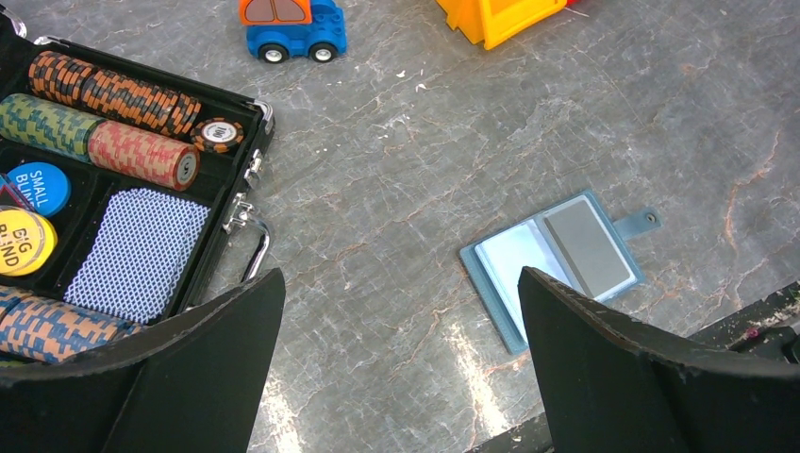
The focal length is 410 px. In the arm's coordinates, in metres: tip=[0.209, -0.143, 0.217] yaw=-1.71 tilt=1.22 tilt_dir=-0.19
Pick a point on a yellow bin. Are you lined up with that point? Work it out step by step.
Yellow bin: pixel (490, 19)
Spot straight below the gripper: (371, 331)
Offset right in the picture ≈ 0.106 m
Offset up in the picture ≈ 0.295 m
Picture right, in the arm's axes = (cos(yaw), sin(yaw)) = (cos(-1.71), sin(-1.71)) = (-0.139, -0.990)
Picture up, in the arm's axes = (-sin(yaw), cos(yaw)) = (0.990, -0.139)
Move = offset right × picture right + offset up × picture up = 0.106 × (-0.139, -0.990) + 0.295 × (0.990, -0.139) = (0.277, -0.146) m
New position = tip + move = (0.209, -0.143) + (0.277, -0.146) = (0.486, -0.289) m
Distance to move = √(0.277² + (-0.146)²) = 0.313 m
Lined up (within 0.02 m)? 0.313 ≥ 0.02, so no
